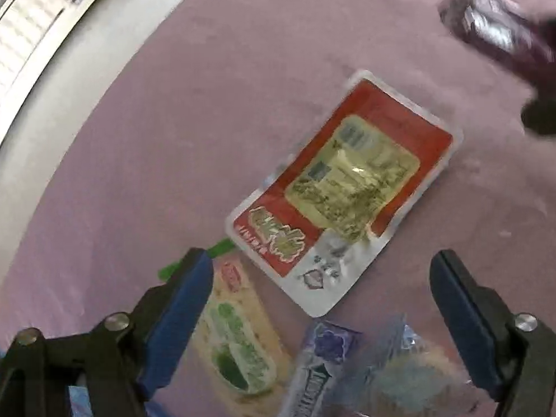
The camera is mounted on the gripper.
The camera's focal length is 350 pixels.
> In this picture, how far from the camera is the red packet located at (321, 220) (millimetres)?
204 mm.
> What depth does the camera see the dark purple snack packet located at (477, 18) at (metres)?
0.117 m.
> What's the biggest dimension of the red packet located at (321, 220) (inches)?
5.6 in.
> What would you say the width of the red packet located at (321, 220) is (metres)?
0.078 m.
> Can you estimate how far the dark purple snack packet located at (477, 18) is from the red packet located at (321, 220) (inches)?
5.5 in.
